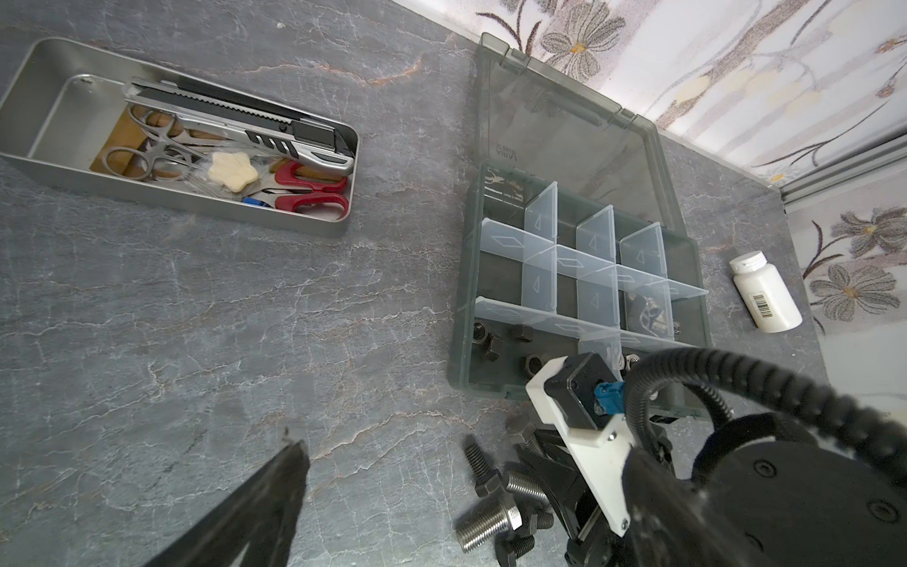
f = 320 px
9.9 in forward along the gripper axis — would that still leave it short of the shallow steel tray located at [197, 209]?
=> nope
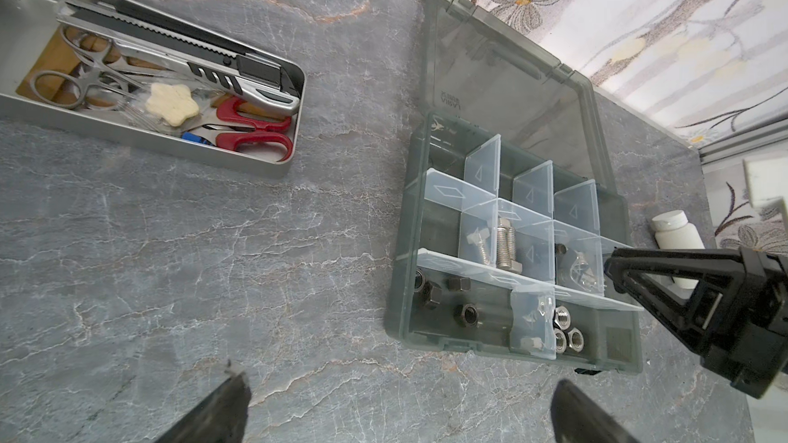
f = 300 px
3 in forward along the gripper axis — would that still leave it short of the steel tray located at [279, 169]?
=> yep
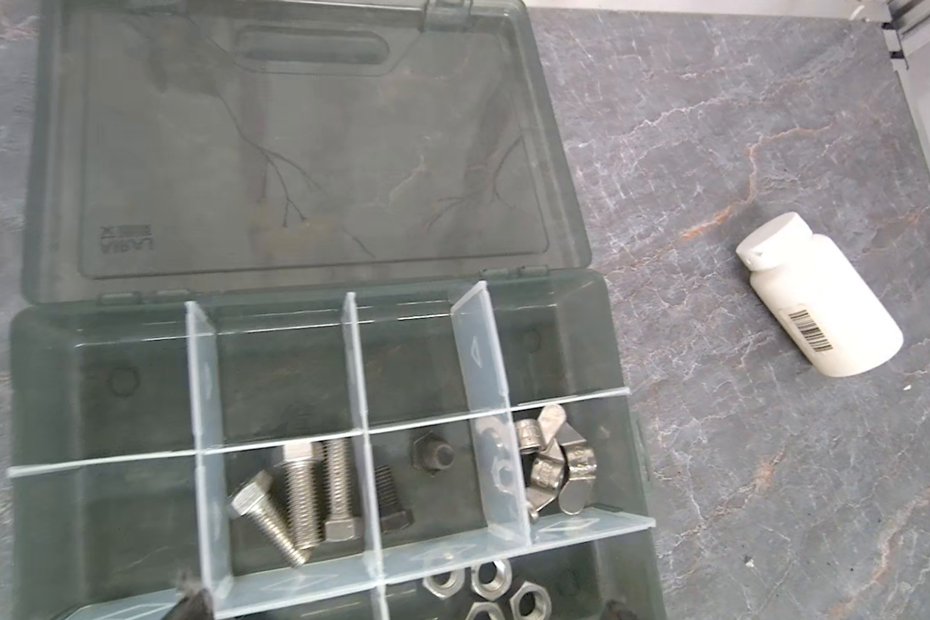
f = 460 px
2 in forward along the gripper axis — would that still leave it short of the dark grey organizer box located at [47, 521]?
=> yep
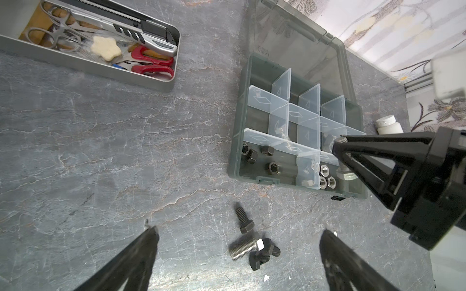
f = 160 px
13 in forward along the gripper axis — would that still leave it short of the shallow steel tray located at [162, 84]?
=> nope
